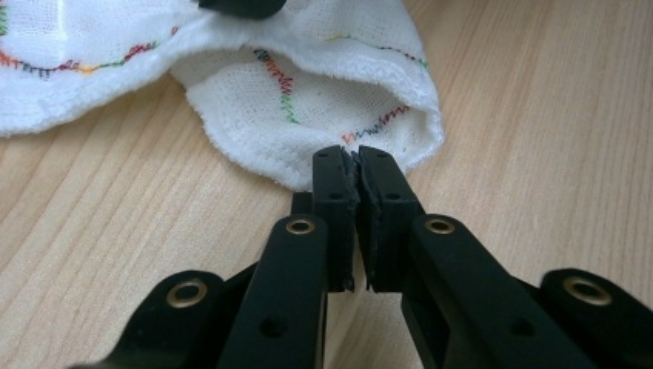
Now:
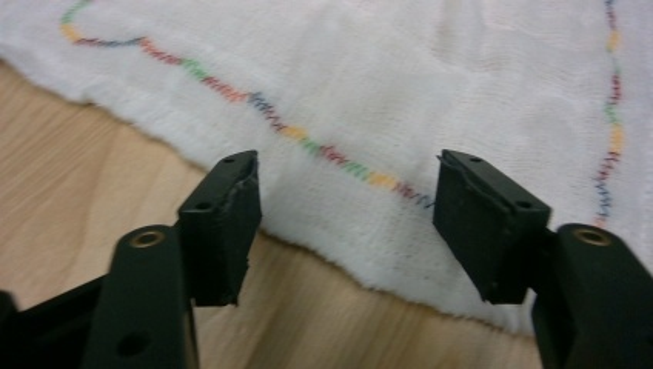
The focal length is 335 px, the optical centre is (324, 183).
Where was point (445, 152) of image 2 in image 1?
on the gripper
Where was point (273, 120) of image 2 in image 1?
out of view
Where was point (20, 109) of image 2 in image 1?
out of view
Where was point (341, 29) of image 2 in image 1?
out of view
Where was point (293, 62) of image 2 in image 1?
out of view
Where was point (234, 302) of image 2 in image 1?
on the gripper
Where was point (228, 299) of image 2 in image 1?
on the gripper
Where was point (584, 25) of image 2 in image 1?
out of view
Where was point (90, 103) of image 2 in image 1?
out of view
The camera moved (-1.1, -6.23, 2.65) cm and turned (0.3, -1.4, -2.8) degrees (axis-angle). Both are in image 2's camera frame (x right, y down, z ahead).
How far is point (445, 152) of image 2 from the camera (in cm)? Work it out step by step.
Same point in image 1: it moves with the camera, so can't triangulate
Depth by eye: about 9.3 cm
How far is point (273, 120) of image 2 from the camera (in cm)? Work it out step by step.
Same point in image 1: out of view, so can't triangulate
Depth by eye: about 12.2 cm
